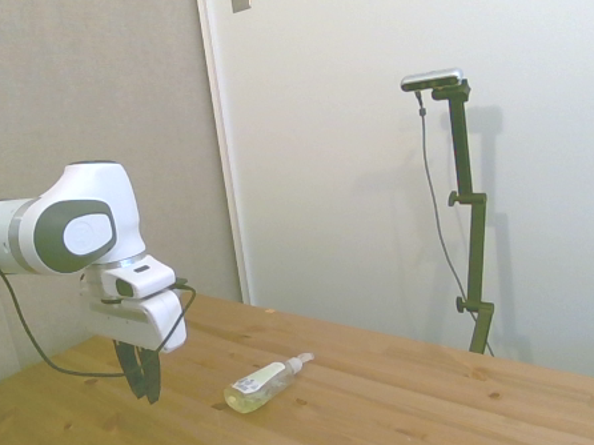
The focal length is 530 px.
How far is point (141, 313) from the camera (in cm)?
69.6
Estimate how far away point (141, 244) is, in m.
0.72
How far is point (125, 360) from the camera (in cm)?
76.7
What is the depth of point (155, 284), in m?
0.67
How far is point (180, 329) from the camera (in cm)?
68.8
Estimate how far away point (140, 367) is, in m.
0.74
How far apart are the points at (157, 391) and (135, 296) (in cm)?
18.0
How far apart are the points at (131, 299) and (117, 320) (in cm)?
7.4
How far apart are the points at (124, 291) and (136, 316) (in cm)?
4.9
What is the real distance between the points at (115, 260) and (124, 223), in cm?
5.0
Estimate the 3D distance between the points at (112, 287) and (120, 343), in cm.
11.9
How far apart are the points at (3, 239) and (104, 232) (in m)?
0.12
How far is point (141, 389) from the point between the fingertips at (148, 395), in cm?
1.3
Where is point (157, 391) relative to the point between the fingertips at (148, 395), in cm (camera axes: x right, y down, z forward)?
1.6, -0.9, -0.9
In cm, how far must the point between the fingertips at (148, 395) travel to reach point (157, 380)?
3.3
